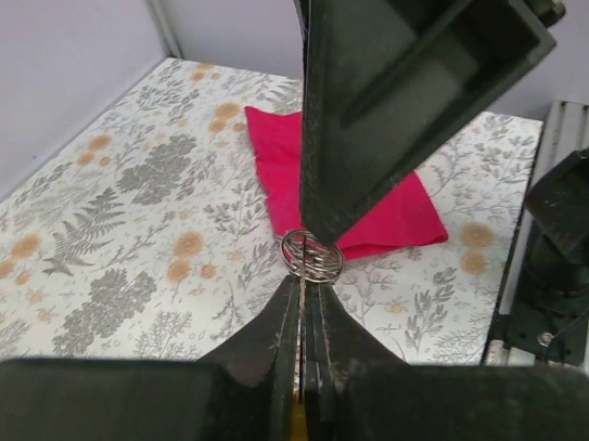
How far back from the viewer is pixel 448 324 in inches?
16.74

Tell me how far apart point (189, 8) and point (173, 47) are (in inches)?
4.17

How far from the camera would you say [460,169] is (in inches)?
22.03

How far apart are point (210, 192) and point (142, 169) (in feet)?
0.439

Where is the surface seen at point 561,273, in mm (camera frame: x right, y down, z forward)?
(258, 51, 392)

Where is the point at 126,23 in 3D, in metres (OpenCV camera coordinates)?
(-0.314, -0.369, 0.808)

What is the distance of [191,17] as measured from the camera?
83.4 centimetres

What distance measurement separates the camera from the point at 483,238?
48.5cm

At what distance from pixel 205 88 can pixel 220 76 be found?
0.043 m

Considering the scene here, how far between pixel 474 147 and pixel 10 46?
69.4 centimetres

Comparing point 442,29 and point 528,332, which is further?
point 528,332

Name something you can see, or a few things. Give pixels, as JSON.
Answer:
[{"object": "keyring", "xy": [312, 260]}]

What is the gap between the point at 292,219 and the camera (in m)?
0.519

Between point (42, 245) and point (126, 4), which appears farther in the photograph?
point (126, 4)

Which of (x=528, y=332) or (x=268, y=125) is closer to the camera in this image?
(x=528, y=332)

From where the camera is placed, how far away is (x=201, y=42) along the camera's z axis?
869 millimetres

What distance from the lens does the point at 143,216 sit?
59.3cm

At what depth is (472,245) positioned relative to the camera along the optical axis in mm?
481
